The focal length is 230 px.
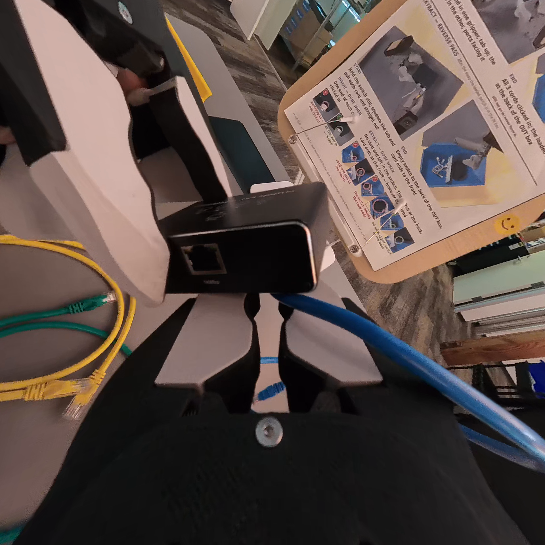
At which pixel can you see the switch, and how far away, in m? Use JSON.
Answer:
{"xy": [244, 250], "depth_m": 0.080}

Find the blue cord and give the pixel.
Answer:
[398,345]

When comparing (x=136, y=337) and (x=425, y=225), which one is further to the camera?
(x=425, y=225)

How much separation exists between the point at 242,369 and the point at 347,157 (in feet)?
1.156

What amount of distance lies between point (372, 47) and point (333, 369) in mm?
416

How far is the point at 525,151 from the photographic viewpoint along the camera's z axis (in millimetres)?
268

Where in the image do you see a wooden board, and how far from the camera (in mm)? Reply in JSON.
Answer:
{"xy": [388, 275], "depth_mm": 348}

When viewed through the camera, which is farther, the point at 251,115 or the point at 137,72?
the point at 251,115

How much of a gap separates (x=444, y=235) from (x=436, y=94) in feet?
0.577

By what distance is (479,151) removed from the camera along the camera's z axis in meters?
0.282

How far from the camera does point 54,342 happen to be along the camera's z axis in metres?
0.211

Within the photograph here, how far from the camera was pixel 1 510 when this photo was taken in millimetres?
163

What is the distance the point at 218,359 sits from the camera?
70 mm

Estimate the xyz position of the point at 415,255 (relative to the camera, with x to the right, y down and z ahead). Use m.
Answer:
(0.207, -0.025, 0.331)

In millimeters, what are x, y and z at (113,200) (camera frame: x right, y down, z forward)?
(-49, -22, 70)

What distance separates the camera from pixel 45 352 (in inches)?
8.07

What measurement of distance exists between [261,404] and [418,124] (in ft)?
1.400

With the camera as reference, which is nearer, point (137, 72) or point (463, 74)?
point (137, 72)

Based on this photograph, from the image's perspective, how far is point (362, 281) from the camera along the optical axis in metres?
2.086

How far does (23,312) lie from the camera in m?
0.206
